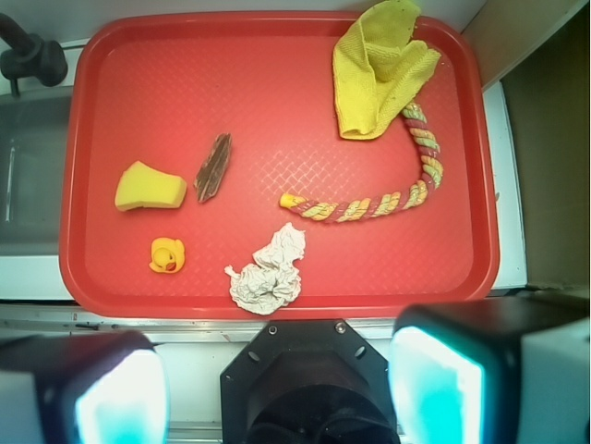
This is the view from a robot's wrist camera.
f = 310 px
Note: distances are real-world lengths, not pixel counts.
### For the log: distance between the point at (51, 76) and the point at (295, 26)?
26.2 centimetres

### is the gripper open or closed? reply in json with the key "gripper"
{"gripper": "open"}

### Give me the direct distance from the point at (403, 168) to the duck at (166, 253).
23.6 centimetres

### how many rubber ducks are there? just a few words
just one

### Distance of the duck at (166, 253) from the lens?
26.1 centimetres

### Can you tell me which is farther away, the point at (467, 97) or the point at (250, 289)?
The point at (467, 97)

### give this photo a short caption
assorted small items on a red tray

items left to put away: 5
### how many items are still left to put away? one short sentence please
there are 5 items left to put away.

